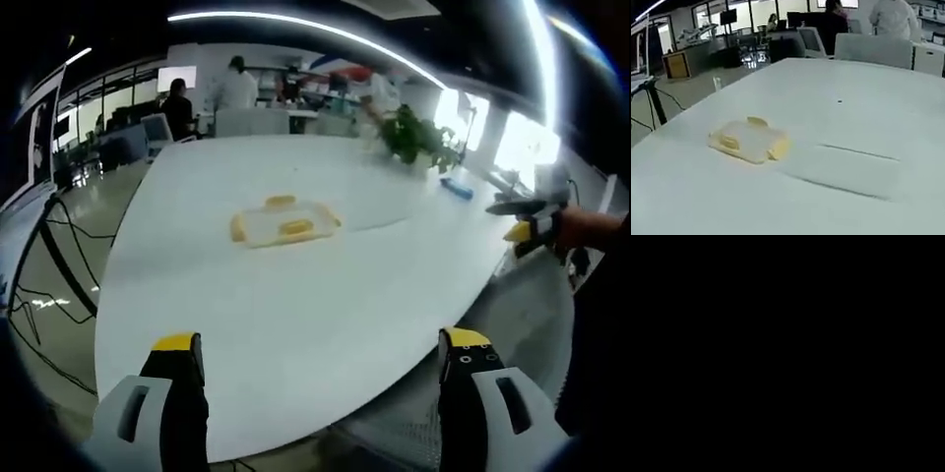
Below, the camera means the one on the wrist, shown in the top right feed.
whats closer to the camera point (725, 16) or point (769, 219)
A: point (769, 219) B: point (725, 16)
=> A: point (769, 219)
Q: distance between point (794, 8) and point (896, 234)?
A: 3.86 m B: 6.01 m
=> B: 6.01 m
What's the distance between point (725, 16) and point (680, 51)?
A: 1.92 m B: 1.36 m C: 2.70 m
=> B: 1.36 m
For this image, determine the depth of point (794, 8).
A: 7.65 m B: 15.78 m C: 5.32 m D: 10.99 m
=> C: 5.32 m
